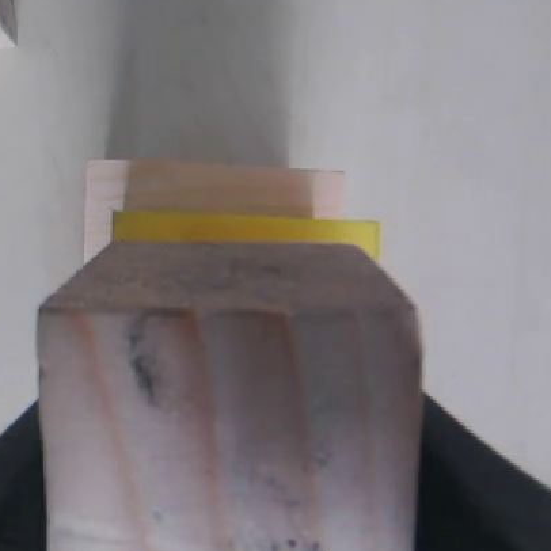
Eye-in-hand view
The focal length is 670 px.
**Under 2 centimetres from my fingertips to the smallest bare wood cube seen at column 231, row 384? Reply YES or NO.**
NO

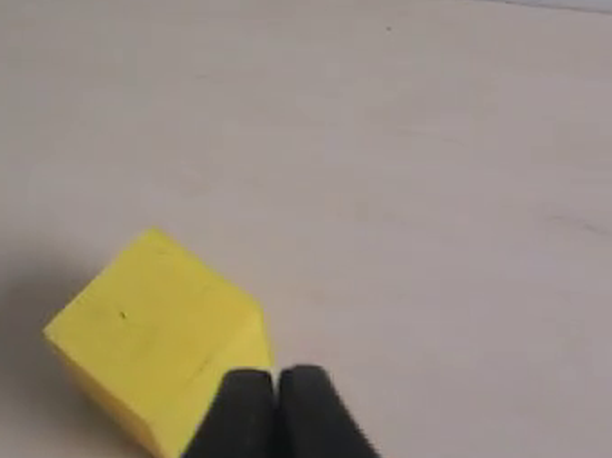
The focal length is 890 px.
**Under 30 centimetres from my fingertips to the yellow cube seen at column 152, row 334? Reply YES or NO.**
YES

